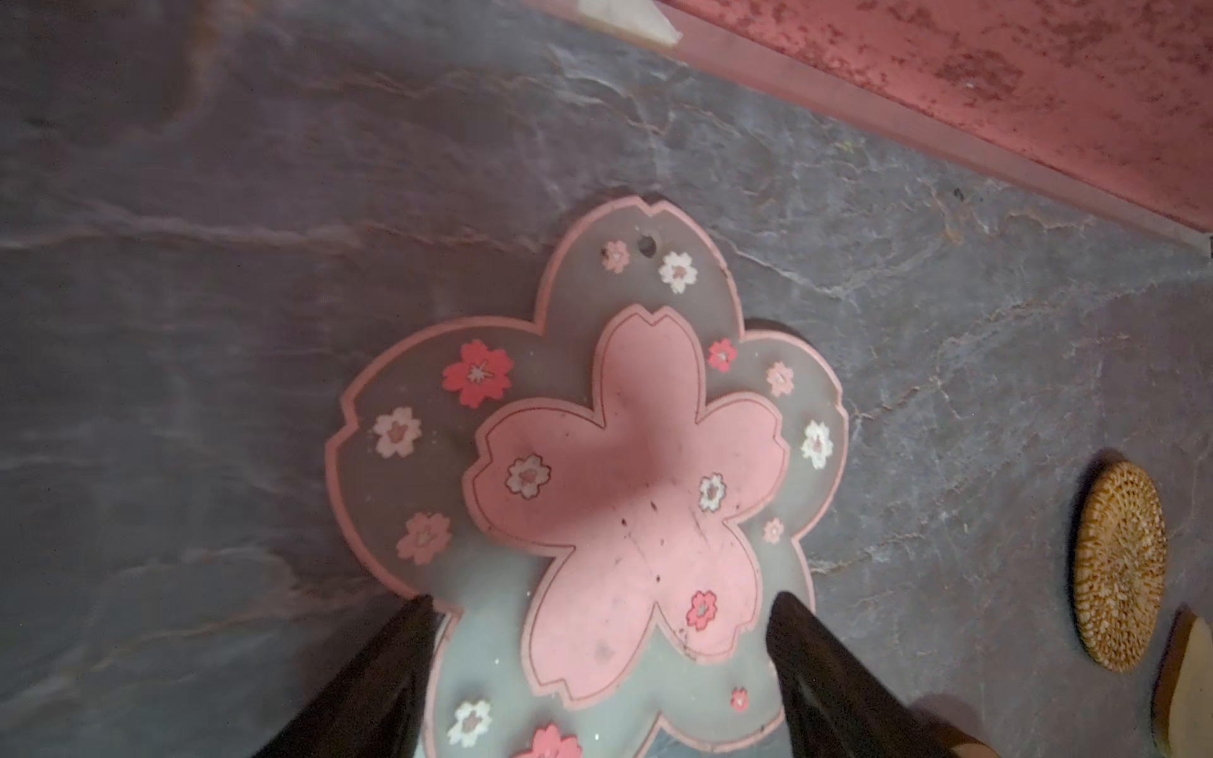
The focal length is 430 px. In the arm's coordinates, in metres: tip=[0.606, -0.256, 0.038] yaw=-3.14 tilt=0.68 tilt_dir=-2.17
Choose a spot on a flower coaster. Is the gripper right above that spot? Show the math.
Flower coaster: at (630, 472)
Where the gripper would land: (573, 586)
Gap right in the picture ≈ 0.016 m
Gap up in the picture ≈ 0.027 m
Picture right, in the arm's axes = (cos(yaw), sin(yaw)) = (cos(-3.14), sin(-3.14)) = (-1.000, -0.002)
Picture up, in the arm's axes = (-sin(yaw), cos(yaw)) = (0.002, -1.000)
Move = gap right · picture right + gap up · picture up = 0.016 · (-1.000, -0.002) + 0.027 · (0.002, -1.000) = (-0.016, -0.027) m
Target = tip + move = (0.606, -0.256) + (-0.016, -0.027) = (0.590, -0.283) m
Distance to move = √((-0.016)² + (-0.027)²) = 0.031 m
Lined up (within 0.02 m)? 0.031 ≥ 0.02, so no
